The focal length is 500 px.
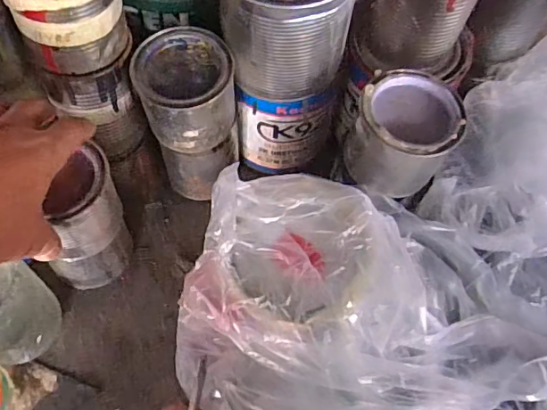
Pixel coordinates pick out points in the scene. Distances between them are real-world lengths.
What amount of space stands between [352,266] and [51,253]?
0.631ft

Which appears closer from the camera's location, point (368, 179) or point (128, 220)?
point (368, 179)

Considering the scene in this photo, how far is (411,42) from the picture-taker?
386 mm

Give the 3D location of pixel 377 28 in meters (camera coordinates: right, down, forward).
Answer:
(0.085, -0.144, 0.400)

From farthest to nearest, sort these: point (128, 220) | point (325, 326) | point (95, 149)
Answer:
point (128, 220)
point (95, 149)
point (325, 326)

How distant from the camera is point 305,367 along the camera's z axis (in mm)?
300

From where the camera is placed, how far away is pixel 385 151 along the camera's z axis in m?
0.35

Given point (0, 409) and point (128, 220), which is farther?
point (128, 220)

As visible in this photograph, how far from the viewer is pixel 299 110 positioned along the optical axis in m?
0.42

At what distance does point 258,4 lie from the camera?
11.87 inches

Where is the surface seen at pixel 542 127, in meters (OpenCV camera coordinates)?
(0.211, -0.062, 0.398)

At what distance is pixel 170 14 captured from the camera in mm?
393

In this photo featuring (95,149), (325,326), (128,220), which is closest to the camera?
(325,326)

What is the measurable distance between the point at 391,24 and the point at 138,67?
199mm

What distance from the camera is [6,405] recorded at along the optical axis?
39.0 cm

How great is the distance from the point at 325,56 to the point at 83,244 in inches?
9.09

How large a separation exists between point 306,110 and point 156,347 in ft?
0.79

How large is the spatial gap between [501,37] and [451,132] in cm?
15.9

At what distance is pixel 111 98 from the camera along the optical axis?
373mm

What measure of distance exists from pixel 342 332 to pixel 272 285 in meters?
0.05

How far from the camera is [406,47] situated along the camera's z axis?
39.3cm

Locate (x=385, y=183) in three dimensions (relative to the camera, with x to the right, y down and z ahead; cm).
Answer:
(8.4, -1.7, 38.1)
